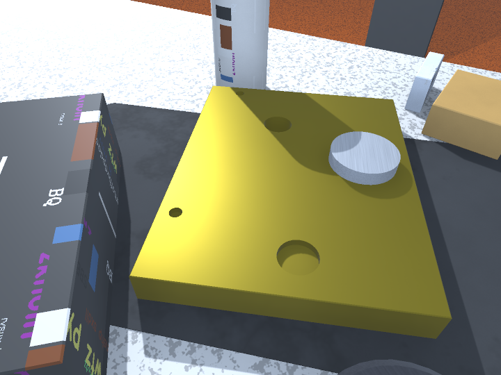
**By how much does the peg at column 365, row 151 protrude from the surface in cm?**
1.0 centimeters

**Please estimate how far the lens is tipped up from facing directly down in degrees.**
46°

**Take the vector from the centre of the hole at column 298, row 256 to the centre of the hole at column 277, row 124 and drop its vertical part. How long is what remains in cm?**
13.2 centimeters

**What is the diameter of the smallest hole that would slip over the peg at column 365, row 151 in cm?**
4.8 centimeters

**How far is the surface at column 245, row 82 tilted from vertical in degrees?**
0°

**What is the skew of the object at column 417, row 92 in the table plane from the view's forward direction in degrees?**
30°

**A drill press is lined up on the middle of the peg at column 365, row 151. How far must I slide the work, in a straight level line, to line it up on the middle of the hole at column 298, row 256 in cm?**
10.0 centimeters

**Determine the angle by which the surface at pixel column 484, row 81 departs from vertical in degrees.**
90°

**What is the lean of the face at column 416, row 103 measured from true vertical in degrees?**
0°

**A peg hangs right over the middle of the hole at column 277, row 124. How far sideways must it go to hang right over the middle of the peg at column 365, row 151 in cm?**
7.6 centimeters

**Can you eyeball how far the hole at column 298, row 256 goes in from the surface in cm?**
0.5 centimeters

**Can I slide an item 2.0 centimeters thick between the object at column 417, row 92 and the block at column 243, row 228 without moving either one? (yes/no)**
yes

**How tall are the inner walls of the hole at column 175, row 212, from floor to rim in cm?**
0.4 centimeters

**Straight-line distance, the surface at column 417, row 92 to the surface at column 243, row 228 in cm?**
23.5 centimeters

